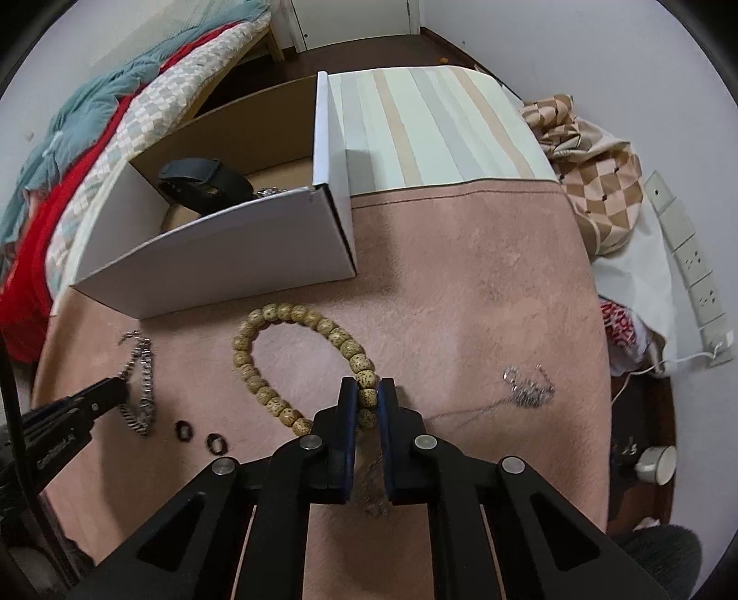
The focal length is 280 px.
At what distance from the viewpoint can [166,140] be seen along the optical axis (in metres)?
0.145

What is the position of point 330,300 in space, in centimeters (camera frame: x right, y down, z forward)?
(-2.0, -0.7, 15.2)

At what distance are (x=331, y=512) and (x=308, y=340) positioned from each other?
0.090 meters

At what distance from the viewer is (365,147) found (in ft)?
0.635

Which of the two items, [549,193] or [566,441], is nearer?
[566,441]

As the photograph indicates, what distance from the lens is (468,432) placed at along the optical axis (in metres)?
0.119

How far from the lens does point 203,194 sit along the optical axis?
6.14 inches

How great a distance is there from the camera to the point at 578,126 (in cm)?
40.0

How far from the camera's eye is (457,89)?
0.671 feet

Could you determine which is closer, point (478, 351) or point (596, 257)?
point (478, 351)

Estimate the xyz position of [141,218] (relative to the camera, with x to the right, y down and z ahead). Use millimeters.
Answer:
(-188, -79, 171)

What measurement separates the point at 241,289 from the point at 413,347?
0.328 feet

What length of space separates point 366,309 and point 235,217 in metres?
0.080

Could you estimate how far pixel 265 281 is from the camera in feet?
0.479

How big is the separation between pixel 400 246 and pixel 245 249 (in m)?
0.085

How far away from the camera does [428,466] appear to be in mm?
68

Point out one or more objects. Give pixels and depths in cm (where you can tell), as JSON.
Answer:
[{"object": "wooden bead bracelet", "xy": [295, 319]}, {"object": "white cardboard box", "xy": [222, 259], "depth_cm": 11.9}, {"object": "black wristband", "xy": [203, 183], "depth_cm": 14.4}]

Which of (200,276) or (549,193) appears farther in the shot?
(549,193)
